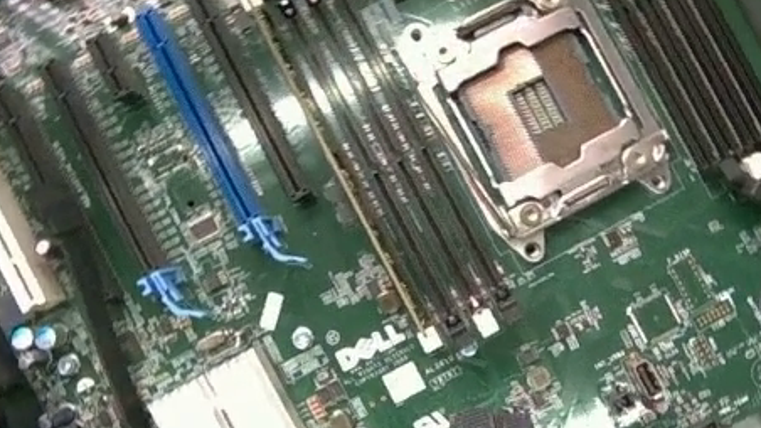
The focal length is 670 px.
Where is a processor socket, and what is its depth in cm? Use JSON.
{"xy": [536, 105], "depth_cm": 25.6}
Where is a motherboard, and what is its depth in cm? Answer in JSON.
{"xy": [337, 157], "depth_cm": 25.2}
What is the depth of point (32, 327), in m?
0.244
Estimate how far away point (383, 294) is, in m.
0.252
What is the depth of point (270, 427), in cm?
23.9
